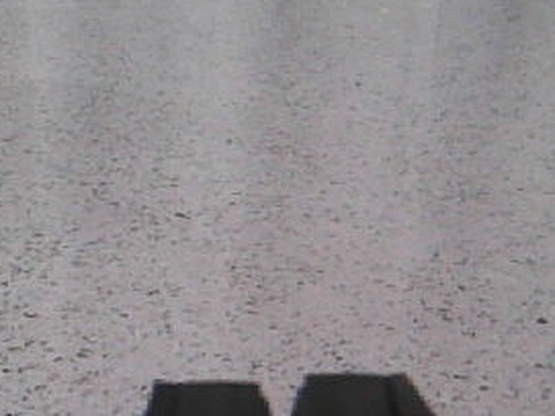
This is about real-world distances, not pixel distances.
[request] Straight-line distance, the spot at x=388, y=324 to the spot at x=441, y=140?
[reply] Roughly 15.4 centimeters in a straight line.
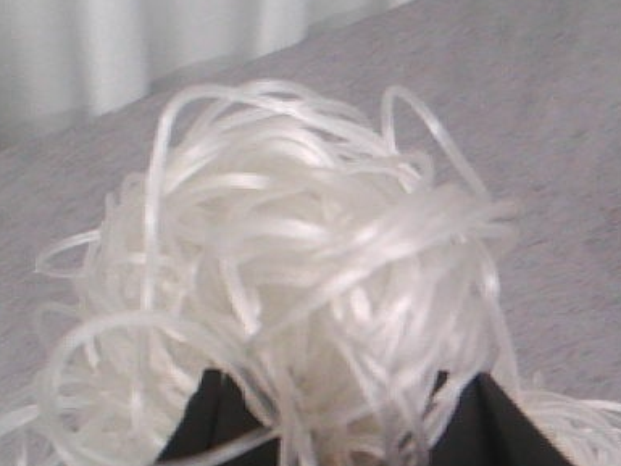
[request] Straight-line distance, the spot at x=537, y=113 to the spot at x=486, y=189?
[reply] Roughly 9.9 centimeters in a straight line.
